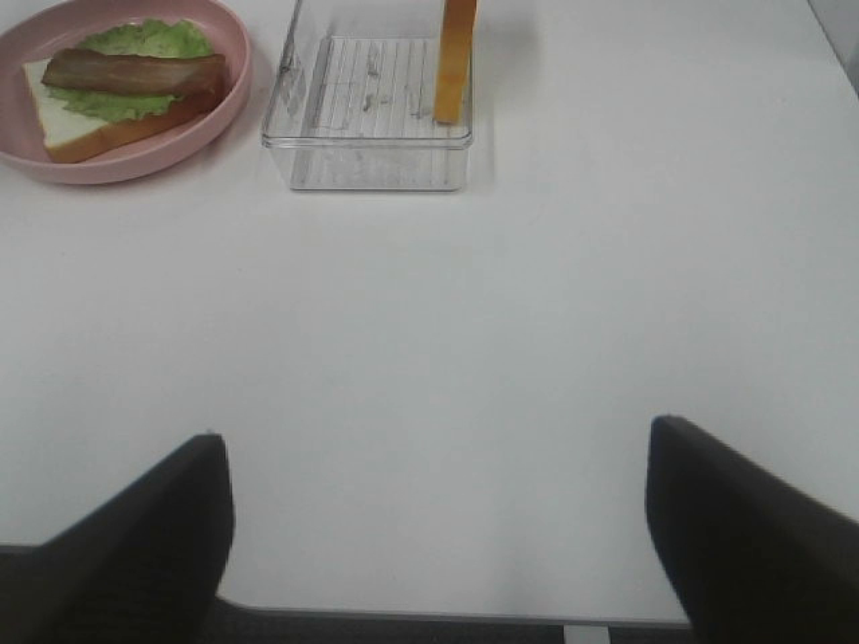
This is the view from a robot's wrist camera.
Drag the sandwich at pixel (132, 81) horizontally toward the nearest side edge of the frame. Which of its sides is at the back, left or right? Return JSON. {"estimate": "right"}
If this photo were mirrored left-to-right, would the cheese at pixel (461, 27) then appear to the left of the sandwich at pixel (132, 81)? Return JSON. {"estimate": "yes"}
